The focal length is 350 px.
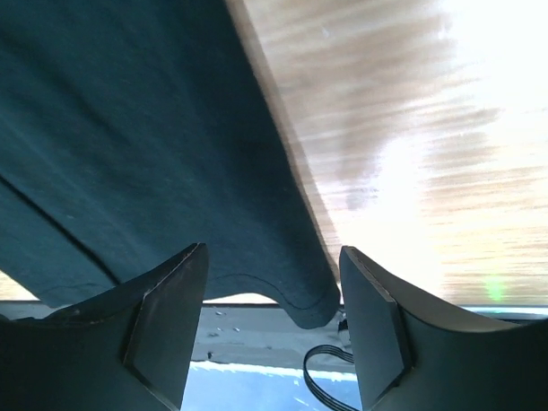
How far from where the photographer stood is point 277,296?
0.207 meters

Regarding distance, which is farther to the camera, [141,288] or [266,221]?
[266,221]

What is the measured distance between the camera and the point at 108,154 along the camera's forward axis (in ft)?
0.526

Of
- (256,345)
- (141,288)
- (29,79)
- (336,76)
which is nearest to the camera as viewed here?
(141,288)

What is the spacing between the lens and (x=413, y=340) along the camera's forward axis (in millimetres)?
68

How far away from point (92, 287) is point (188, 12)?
244 millimetres

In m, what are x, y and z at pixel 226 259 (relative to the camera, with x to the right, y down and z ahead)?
(-0.027, 0.031, 0.202)

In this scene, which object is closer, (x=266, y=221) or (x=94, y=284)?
(x=266, y=221)

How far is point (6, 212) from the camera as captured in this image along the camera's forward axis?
23.0 cm

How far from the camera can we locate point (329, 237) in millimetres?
180

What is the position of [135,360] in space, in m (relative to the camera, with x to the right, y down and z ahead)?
(-0.030, 0.034, 0.076)

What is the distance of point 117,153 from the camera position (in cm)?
15.8

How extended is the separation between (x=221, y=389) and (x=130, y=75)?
395 mm

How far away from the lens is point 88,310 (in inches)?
2.88

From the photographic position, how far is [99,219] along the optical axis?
0.210 meters

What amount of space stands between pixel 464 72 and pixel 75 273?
0.932 feet

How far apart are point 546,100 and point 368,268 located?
7.7cm

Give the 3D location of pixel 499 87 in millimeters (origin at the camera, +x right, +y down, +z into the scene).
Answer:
(71, -37, 108)

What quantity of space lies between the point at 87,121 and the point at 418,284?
184 mm

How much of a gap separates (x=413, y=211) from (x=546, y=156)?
0.170ft

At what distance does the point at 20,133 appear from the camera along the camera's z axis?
164 mm

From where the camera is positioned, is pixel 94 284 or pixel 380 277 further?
pixel 94 284

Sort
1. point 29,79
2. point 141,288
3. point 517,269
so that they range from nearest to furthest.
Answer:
point 141,288 → point 29,79 → point 517,269
